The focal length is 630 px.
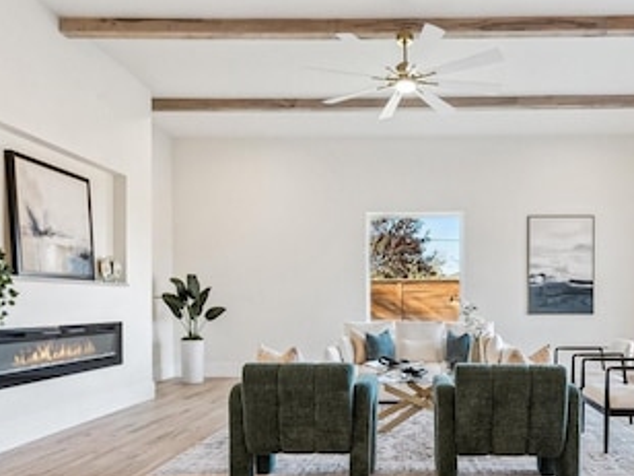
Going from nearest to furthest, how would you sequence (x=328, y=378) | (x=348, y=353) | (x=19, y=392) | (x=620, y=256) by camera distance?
(x=328, y=378), (x=19, y=392), (x=348, y=353), (x=620, y=256)

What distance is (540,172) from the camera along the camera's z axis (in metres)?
8.61

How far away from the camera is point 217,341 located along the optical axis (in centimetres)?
908

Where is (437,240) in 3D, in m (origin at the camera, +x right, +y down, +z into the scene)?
(1.72, 0.05, 8.79)

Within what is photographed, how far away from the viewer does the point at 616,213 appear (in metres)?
8.39

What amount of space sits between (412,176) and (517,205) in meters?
1.51

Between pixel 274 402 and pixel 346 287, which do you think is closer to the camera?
pixel 274 402

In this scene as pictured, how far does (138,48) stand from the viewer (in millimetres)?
6517

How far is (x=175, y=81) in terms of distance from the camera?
24.2 ft

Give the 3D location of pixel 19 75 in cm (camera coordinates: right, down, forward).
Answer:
(-215, -116, 528)

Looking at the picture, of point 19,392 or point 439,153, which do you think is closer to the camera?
point 19,392

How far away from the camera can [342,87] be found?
7285 mm

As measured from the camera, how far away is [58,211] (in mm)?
5768

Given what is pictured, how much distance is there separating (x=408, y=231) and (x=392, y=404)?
10.9ft

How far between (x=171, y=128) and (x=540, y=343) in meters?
5.76

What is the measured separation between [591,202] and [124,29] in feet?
20.0

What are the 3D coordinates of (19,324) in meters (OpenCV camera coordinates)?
(-2.17, 0.68, 5.03)

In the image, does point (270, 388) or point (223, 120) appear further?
point (223, 120)

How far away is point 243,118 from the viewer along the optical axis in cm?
843

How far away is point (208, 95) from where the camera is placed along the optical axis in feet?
25.9

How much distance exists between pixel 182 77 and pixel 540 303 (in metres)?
5.30

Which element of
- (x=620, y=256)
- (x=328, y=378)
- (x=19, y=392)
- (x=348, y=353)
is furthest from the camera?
(x=620, y=256)

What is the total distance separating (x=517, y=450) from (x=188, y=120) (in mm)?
6627
